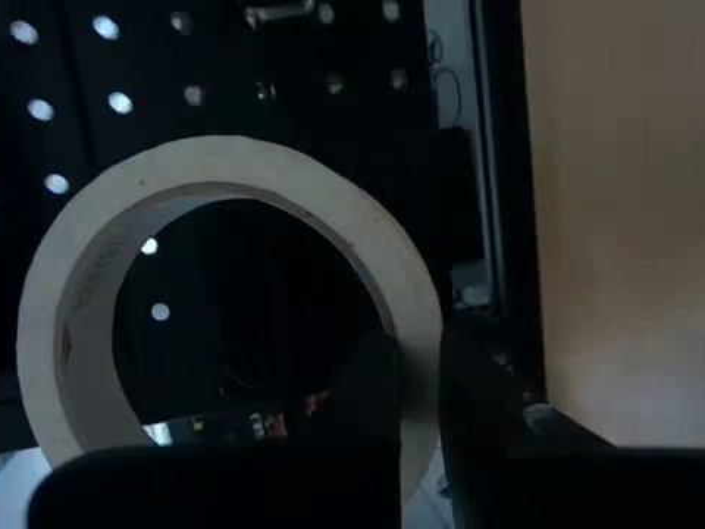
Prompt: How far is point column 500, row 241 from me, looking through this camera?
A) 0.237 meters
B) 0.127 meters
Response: A

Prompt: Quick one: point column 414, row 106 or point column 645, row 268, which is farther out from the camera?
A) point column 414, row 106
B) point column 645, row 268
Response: A

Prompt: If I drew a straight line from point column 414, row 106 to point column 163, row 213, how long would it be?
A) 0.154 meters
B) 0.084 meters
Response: A

